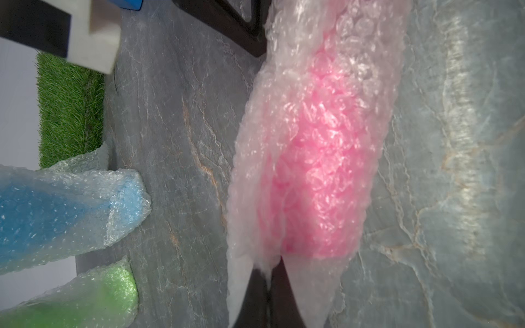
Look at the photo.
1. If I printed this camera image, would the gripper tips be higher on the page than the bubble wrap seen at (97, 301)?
yes
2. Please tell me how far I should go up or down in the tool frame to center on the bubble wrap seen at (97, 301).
down 19.9cm
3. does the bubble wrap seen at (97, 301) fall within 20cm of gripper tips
no
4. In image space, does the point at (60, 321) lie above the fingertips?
no
